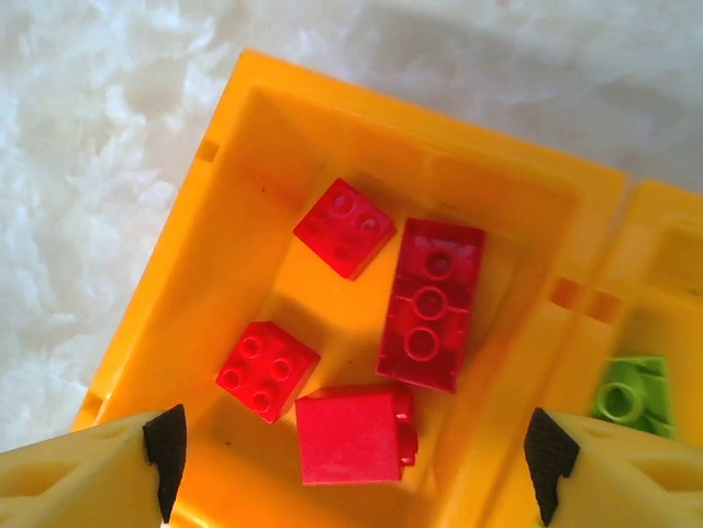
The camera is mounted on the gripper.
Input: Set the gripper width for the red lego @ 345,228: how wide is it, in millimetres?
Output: 34 mm
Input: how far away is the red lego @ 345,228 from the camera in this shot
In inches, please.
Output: 7.1 in
